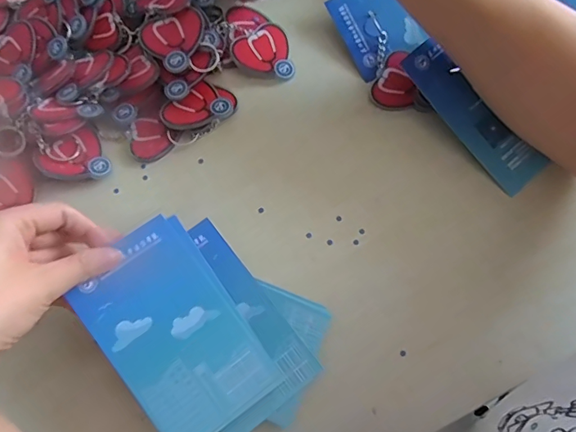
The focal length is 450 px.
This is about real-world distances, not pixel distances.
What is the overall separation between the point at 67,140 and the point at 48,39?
9.4 cm

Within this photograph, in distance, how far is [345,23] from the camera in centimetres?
39.3

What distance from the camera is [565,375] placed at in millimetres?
266

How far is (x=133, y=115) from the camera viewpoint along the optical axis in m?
0.36

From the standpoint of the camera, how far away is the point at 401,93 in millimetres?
374

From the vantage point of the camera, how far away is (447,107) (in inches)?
13.96

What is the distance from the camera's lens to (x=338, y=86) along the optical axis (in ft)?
1.25

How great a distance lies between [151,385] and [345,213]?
18.4 centimetres

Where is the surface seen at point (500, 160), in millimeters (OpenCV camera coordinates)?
(163, -42, 357)

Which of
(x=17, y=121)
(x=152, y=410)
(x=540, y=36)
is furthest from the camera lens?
(x=17, y=121)

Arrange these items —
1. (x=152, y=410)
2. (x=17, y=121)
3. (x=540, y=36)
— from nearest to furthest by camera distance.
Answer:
(x=152, y=410) < (x=540, y=36) < (x=17, y=121)

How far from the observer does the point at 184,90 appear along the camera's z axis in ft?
1.17

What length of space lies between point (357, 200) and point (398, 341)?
108mm

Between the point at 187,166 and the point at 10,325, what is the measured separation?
0.595ft

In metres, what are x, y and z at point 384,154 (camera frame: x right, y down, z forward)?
(0.075, -0.047, 0.358)

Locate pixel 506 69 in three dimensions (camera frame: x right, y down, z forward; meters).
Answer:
(0.144, -0.097, 0.311)

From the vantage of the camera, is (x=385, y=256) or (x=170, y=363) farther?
(x=385, y=256)

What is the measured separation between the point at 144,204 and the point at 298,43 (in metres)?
0.19

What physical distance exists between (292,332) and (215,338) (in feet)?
0.17

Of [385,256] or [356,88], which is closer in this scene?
[385,256]

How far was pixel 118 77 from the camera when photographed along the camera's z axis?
1.157 feet

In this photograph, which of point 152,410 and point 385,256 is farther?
point 385,256

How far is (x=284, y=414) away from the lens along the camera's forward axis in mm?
287
